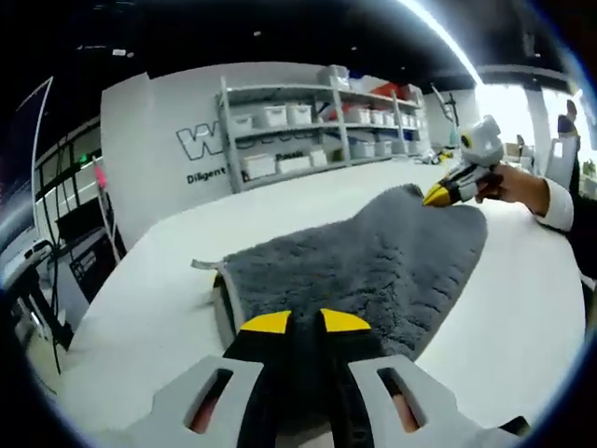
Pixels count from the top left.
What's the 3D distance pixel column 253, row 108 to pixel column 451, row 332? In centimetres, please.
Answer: about 299cm
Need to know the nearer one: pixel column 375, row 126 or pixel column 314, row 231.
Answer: pixel column 314, row 231
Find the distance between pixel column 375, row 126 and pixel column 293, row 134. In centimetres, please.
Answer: about 136cm
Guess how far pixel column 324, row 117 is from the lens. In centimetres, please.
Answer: about 300cm
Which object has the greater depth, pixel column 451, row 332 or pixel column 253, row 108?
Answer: pixel column 253, row 108
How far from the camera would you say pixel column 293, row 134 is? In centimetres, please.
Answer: about 286cm
